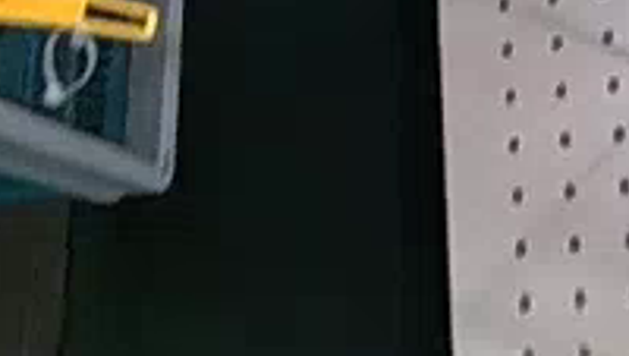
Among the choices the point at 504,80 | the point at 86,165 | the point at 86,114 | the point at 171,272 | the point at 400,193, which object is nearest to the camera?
the point at 86,165

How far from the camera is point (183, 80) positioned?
0.48m

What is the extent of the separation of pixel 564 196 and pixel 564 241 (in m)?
0.02

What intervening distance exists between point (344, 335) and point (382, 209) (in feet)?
0.26

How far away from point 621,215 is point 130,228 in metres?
0.31

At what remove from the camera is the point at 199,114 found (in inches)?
18.59

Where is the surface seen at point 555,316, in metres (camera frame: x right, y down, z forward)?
(0.125, 0.073, 0.340)

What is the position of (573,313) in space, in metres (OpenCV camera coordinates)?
(0.134, 0.071, 0.336)

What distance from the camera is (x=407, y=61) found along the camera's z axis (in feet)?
1.40

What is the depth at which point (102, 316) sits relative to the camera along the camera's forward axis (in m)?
0.47

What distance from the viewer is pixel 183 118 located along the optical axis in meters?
0.48

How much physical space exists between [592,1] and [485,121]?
9.4cm

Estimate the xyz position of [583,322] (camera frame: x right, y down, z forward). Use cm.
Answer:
(13.8, 7.6, 33.3)

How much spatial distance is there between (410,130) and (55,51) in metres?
0.19

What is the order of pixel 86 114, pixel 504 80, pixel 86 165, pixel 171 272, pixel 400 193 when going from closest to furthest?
pixel 86 165
pixel 86 114
pixel 504 80
pixel 400 193
pixel 171 272

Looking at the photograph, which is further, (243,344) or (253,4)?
(253,4)

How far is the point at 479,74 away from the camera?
15.19 inches

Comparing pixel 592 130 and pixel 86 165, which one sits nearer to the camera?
pixel 86 165

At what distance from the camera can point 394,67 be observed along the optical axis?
430 mm

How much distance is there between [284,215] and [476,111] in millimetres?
137

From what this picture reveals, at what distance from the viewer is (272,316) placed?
1.392 ft

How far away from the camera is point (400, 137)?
1.374ft

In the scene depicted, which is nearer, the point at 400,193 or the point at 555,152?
the point at 555,152
